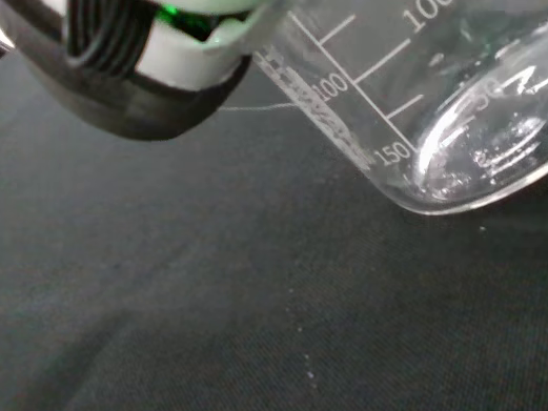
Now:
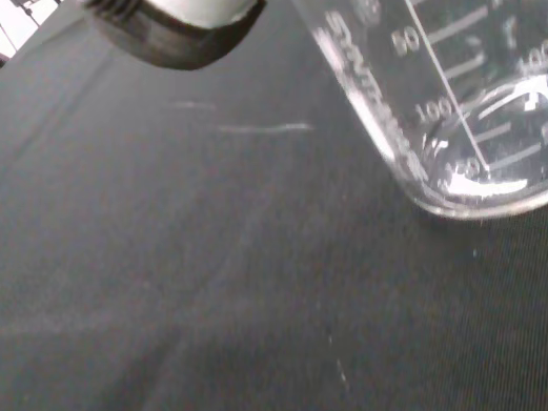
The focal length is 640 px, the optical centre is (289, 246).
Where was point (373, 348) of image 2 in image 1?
[351, 340]
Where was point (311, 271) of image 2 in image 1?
[287, 253]
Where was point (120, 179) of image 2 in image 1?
[95, 158]
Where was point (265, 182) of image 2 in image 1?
[248, 160]
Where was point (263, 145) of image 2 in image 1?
[251, 123]
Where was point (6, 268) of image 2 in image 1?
out of view
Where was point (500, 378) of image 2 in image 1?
[508, 382]
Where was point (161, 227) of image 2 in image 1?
[128, 206]
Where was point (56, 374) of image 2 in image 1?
out of view
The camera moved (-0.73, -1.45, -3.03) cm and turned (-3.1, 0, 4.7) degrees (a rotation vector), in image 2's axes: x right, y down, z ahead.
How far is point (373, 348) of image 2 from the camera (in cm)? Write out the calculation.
Same point in image 1: (351, 340)
Lens distortion: small
Corrected for the turn = (351, 340) rotated by (3.1, 0, -4.7) degrees = (357, 300)
Shift in y = 300 - 348 = -48 px
Pixels from centre = 300 - 246 = 54 px
Depth = (focal length * move down - pixels from centre * move ahead) / shift = (640 * (-1.45) - 54 * (-3.03)) / (-48) = (-928 - (-163.62)) / (-48) = -764.38 / (-48) = 15.9 cm
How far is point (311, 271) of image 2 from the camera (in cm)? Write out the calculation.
Same point in image 1: (287, 253)
Lens distortion: small
Corrected for the turn = (287, 253) rotated by (3.1, 0, -4.7) degrees = (286, 219)
Shift in y = 219 - 271 = -52 px
Pixels from centre = 219 - 246 = -27 px
Depth = (focal length * move down - pixels from centre * move ahead) / shift = (640 * (-1.45) - (-27) * (-3.03)) / (-52) = (-928 - 81.81) / (-52) = -1009.81 / (-52) = 19.4 cm
